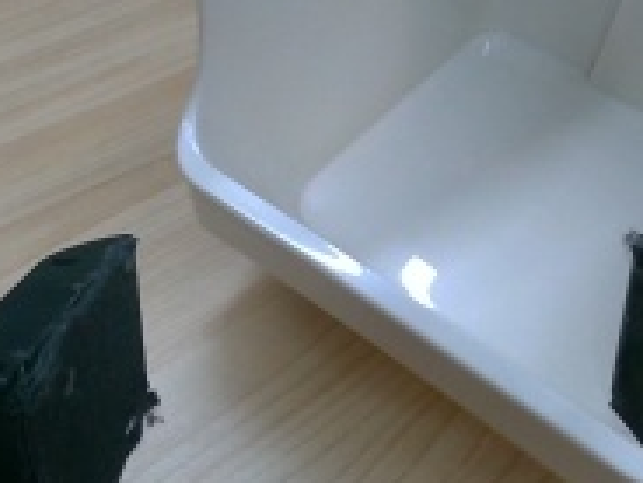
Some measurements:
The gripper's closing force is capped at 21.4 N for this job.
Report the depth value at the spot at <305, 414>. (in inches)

7.6 inches

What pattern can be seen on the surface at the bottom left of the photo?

light wood grain

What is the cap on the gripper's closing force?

The closing force is capped at 21.4 N.

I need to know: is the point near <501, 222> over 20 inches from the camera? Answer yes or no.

no

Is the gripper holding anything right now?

No, there is nothing gripped between its fingers.

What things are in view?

white container, wooden surface, two black gripper fingers

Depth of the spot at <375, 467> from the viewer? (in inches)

7.3 inches

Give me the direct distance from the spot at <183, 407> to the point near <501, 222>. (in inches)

4.3 inches

